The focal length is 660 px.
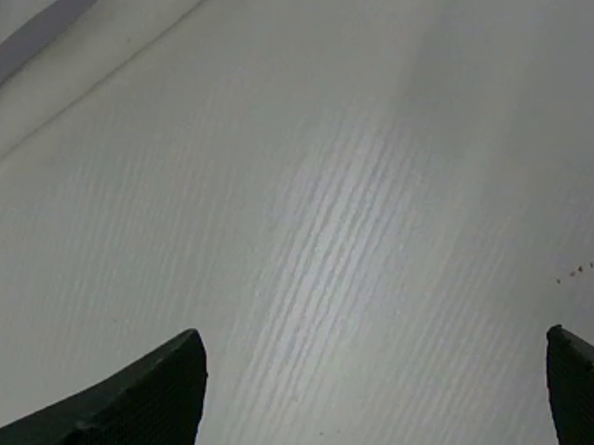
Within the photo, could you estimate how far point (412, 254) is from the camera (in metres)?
0.246

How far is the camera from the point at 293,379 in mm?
270

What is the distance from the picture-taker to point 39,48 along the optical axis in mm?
321

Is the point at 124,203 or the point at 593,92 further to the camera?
the point at 124,203

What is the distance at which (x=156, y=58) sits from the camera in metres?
0.292

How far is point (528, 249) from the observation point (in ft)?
0.743

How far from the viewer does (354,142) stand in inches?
10.00

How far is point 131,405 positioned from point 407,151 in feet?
0.533

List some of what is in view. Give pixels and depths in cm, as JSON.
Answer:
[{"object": "bare table", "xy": [520, 98], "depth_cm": 22.6}]

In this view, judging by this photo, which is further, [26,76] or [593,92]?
[26,76]

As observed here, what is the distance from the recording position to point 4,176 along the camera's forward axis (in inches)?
13.17

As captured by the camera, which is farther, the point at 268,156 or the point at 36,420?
the point at 268,156

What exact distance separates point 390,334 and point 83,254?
149 mm

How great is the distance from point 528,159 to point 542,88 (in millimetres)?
25

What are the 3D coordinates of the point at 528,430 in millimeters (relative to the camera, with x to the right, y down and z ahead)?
(84, 76, 229)

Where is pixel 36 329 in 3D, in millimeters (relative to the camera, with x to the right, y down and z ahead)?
(-123, 51, 331)

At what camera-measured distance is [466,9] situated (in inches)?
9.17
